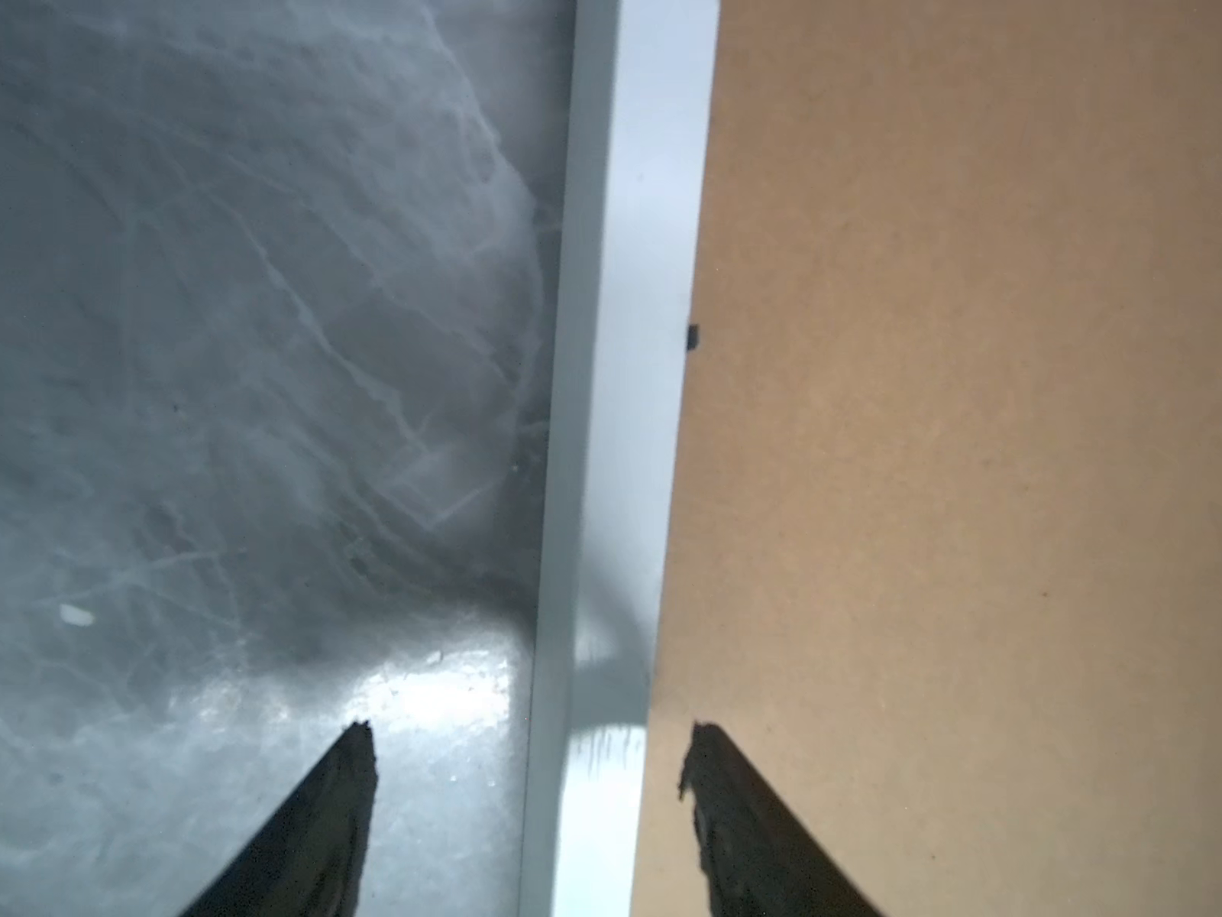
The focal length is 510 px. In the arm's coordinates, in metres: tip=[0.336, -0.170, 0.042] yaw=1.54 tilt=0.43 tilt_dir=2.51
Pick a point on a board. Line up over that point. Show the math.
Board: pixel (984, 399)
Going straight down, the gripper lands at: (503, 678)
Gap right in the picture ≈ 0.136 m
Gap up in the picture ≈ 0.062 m
Picture right, in the arm's axes = (cos(yaw), sin(yaw)) = (cos(1.54), sin(1.54)) = (0.031, 1.000)
Picture up, in the arm's axes = (-sin(yaw), cos(yaw)) = (-1.000, 0.031)
Move = gap right × picture right + gap up × picture up = 0.136 × (0.031, 1.000) + 0.062 × (-1.000, 0.031) = (-0.058, 0.138) m
Target = tip + move = (0.336, -0.170) + (-0.058, 0.138) = (0.278, -0.032) m
Length of the move = √((-0.058)² + 0.138²) = 0.150 m
Lined up before moving (within 0.02 m)? 0.150 ≥ 0.02, so no
